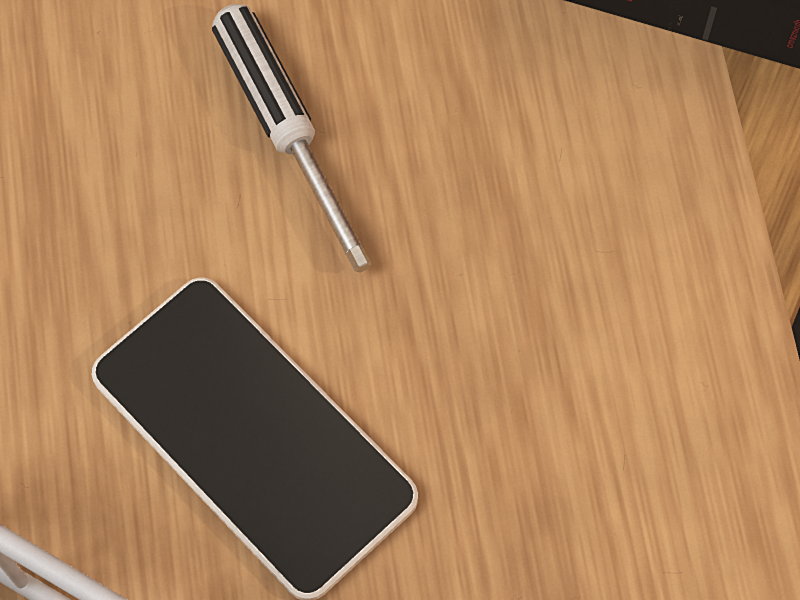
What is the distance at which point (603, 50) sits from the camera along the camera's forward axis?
92.3 cm

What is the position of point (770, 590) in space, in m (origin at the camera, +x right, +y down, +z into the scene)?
(0.161, 0.126, 0.824)

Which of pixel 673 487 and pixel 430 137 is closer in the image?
pixel 673 487

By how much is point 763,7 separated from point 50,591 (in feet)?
1.366

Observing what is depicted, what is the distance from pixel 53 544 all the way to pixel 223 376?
0.105 metres

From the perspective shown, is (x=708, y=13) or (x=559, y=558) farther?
(x=708, y=13)

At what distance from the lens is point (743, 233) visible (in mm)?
887

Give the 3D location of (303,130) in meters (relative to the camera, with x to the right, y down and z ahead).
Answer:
(-0.045, -0.079, 0.887)

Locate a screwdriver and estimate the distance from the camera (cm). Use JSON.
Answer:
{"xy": [281, 112], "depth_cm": 88.8}

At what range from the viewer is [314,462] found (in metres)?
0.838

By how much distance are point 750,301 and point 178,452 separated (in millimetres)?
269

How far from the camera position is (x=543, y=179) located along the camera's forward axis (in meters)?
0.898

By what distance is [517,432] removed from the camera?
2.793ft

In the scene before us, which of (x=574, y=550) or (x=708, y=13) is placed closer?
(x=574, y=550)

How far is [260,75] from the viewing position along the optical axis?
895mm

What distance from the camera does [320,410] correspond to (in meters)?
0.847

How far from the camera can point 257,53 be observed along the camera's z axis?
0.900m

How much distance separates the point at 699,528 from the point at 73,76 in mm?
366
